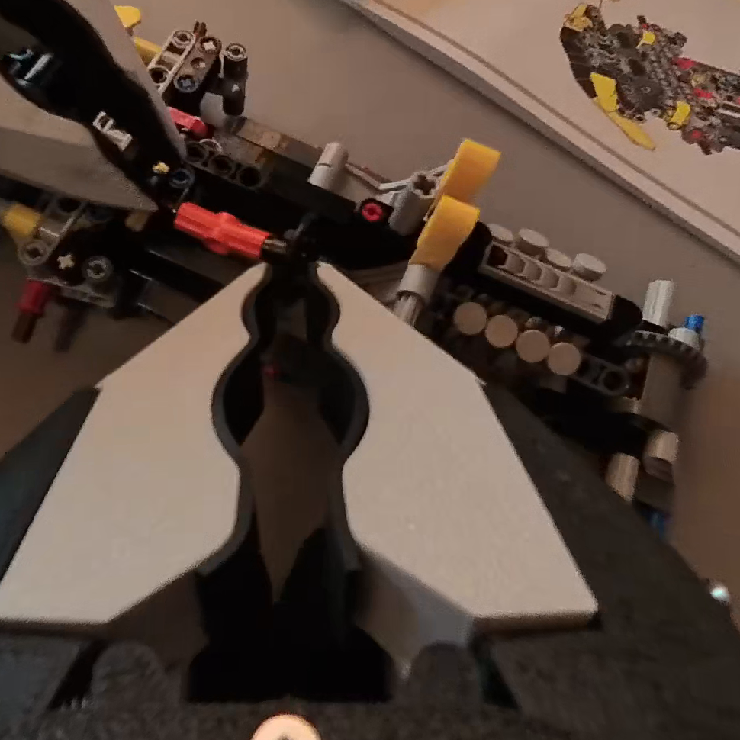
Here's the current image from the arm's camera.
pixel x=442, y=637 z-depth: 3 inches
pixel x=708, y=225 → pixel x=442, y=637 length: 8 inches
nearest to cam (pixel x=638, y=58|pixel x=292, y=204): Pixel x=292, y=204
pixel x=38, y=506 compared to pixel x=347, y=657, nearer: Pixel x=38, y=506
